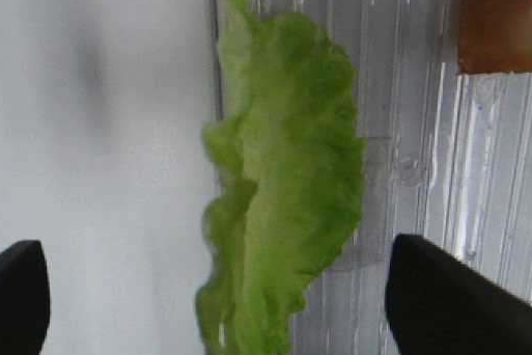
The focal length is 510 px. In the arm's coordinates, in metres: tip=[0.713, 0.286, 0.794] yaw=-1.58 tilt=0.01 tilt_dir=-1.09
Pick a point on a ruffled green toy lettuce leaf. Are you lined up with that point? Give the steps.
Ruffled green toy lettuce leaf: pixel (286, 214)
Where the gripper would land: (212, 166)
Offset right in the image ≈ 0.024 m
Offset up in the image ≈ -0.010 m
Image right, in the arm's axes = (cos(yaw), sin(yaw)) = (cos(-1.58), sin(-1.58)) = (-0.009, -1.000)
Image up, in the arm's axes = (-sin(yaw), cos(yaw)) = (1.000, -0.009)
Move = offset right × image right + offset up × image up = 0.024 × (-0.009, -1.000) + (-0.010) × (1.000, -0.009) = (-0.010, -0.024) m
Target = tip + move = (0.713, 0.286) + (-0.010, -0.024) = (0.703, 0.262) m
Length of the move = √((-0.010)² + (-0.024)²) = 0.026 m
Lined up (within 0.02 m)? 0.026 ≥ 0.02, so no
